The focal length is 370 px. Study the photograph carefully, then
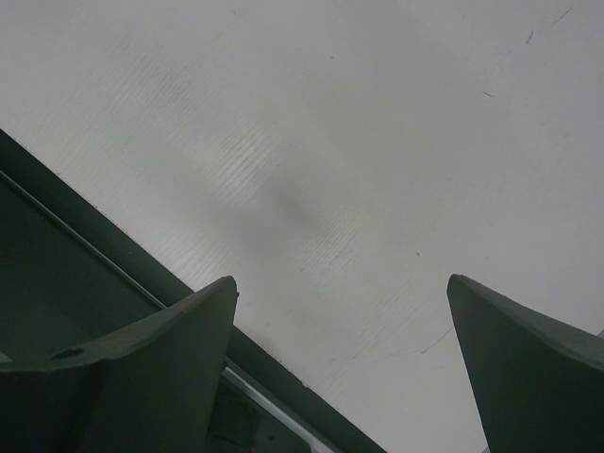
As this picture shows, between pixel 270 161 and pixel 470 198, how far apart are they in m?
0.22

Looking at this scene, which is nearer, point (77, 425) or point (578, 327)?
point (77, 425)

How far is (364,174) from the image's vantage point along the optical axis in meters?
0.37

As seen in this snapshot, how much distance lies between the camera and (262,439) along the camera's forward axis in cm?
38.5

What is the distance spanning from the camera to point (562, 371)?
0.251ft

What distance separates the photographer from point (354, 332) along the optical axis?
397 millimetres

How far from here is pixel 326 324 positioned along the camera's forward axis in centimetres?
39.1

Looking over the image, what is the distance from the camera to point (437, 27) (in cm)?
36.4

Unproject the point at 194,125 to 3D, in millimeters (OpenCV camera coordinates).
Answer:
(-102, -99, 346)

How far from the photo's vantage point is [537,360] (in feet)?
0.28

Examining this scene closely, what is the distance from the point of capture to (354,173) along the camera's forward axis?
0.37 metres

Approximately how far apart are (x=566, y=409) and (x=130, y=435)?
91 mm

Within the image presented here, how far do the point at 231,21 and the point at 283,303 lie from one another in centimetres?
27.6

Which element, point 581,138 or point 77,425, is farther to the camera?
point 581,138

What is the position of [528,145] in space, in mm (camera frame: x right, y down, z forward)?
(243, -92, 394)

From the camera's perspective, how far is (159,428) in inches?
3.42

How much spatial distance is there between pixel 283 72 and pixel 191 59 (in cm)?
8.6

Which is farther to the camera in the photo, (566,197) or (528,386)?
(566,197)

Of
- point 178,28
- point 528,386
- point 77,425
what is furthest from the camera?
point 178,28

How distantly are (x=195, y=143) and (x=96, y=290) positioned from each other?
0.17 m

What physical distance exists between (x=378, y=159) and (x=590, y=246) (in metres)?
0.28

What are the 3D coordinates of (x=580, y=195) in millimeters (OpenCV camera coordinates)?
(313, -40, 411)

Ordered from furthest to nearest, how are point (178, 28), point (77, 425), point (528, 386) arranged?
point (178, 28) > point (528, 386) > point (77, 425)
